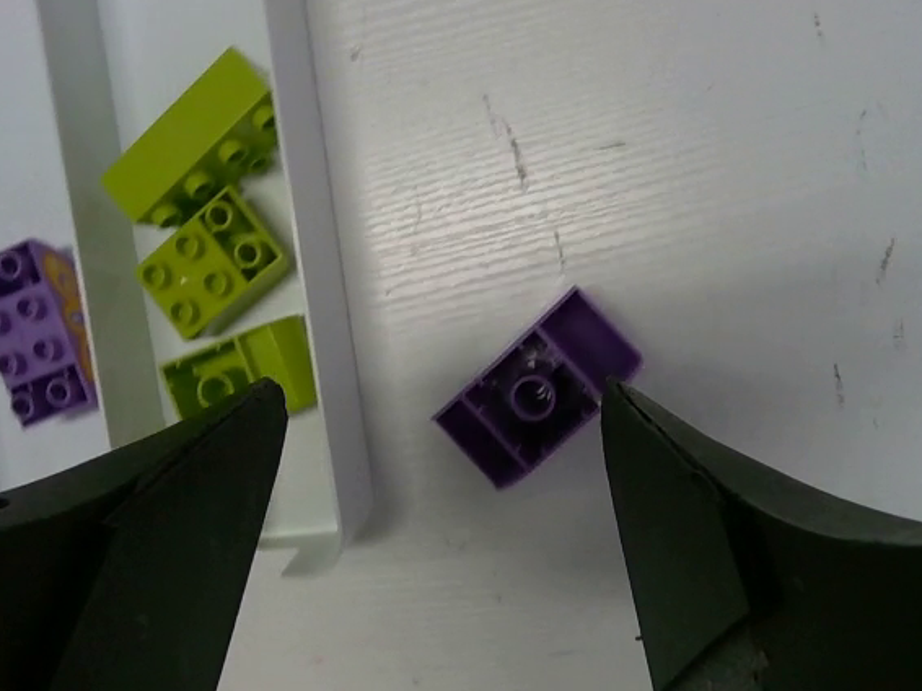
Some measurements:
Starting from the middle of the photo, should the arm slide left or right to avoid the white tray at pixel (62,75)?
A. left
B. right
B
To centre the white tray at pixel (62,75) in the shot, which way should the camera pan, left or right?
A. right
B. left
B
